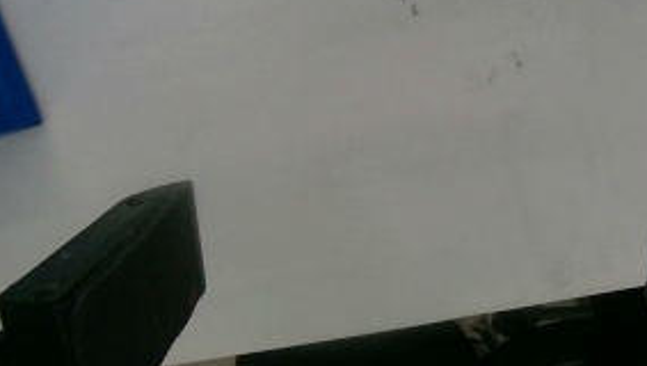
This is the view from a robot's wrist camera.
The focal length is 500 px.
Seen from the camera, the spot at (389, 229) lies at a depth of 244mm.
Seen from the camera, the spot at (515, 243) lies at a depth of 237mm.
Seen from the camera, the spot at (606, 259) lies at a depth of 233mm.
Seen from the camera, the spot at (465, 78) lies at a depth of 220mm.
